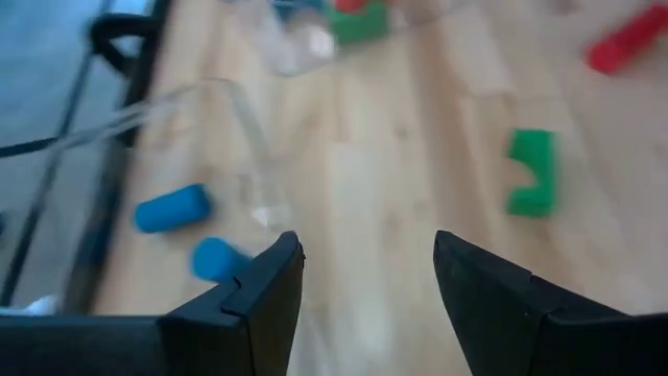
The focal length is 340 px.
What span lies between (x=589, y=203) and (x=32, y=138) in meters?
2.44

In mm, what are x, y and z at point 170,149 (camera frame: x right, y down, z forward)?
(-186, -46, 375)

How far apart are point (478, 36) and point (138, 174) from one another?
391 mm

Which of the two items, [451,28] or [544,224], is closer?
[544,224]

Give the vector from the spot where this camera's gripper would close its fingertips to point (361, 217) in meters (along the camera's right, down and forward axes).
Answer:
(0.011, 0.003, 0.180)

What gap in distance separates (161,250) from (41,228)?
147 mm

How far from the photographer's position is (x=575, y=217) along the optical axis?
251 mm

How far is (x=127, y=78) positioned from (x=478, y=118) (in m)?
0.41

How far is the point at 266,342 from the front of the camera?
0.224ft

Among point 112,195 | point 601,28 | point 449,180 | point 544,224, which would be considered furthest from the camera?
point 112,195

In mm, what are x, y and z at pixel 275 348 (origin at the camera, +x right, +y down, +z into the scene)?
(-14, 35, 74)

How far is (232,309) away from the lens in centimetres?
6.0

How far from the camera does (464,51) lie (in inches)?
13.30

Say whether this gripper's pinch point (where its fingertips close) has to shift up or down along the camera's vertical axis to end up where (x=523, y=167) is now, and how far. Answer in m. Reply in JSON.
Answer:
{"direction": "up", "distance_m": 0.039}

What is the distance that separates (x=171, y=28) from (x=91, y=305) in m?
0.37

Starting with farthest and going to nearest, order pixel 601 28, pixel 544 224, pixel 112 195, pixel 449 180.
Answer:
pixel 112 195
pixel 601 28
pixel 449 180
pixel 544 224

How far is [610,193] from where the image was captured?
0.25 metres

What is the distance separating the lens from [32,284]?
0.32 m

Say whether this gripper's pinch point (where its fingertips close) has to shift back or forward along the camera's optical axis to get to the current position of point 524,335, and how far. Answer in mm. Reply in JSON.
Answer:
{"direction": "back", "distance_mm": 46}

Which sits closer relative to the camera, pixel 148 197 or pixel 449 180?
pixel 449 180

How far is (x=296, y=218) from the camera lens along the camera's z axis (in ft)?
1.00

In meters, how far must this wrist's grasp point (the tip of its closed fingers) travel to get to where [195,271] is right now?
0.17

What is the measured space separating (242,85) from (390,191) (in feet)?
0.73

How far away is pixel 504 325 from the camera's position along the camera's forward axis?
0.226ft

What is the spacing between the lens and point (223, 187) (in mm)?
336

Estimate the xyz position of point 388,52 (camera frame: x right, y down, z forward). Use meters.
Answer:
(0.055, -0.148, 0.360)

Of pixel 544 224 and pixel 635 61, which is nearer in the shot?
pixel 544 224
